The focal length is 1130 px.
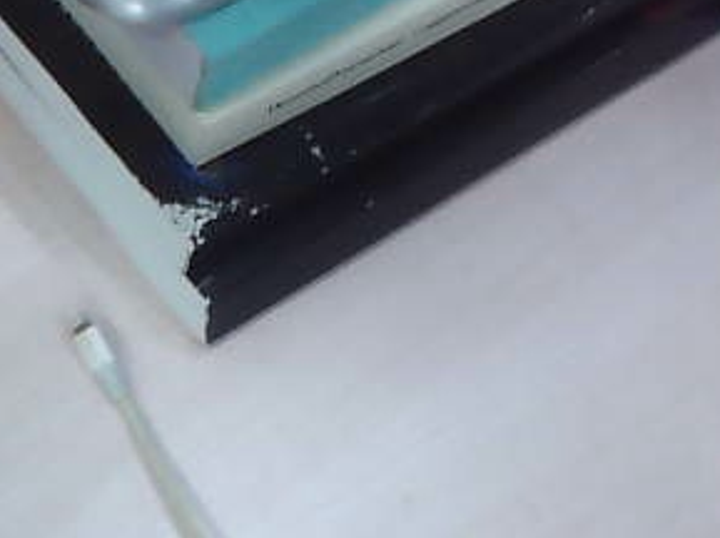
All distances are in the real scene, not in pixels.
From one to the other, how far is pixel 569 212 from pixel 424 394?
10.2cm

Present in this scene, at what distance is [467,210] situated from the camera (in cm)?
44.2

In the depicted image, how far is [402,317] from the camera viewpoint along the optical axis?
0.411 meters

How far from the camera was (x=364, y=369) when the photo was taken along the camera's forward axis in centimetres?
39.7

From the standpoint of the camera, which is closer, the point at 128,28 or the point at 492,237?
the point at 128,28

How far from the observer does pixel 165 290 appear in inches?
15.11

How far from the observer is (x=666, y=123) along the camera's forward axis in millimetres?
486

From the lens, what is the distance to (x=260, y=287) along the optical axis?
15.12 inches

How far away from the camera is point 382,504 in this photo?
37.2 centimetres

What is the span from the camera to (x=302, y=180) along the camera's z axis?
37.8 centimetres

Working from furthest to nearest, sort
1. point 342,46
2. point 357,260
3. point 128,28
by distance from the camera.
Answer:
point 357,260 → point 342,46 → point 128,28

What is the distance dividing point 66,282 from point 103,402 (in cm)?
4.8

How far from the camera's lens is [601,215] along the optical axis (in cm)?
45.4

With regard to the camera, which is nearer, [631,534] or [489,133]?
[631,534]

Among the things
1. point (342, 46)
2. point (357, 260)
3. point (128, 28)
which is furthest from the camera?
point (357, 260)

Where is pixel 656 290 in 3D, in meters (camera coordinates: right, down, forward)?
(0.109, 0.009, 0.442)

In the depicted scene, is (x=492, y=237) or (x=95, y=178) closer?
(x=95, y=178)

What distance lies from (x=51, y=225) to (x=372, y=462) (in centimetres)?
14.2

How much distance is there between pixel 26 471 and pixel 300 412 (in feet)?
0.309

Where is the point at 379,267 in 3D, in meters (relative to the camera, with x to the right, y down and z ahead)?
(0.007, 0.000, 0.421)

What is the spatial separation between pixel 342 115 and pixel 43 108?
0.103 m

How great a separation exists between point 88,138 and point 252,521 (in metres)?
0.137

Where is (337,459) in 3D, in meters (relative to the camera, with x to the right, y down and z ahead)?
(-0.007, 0.064, 0.377)
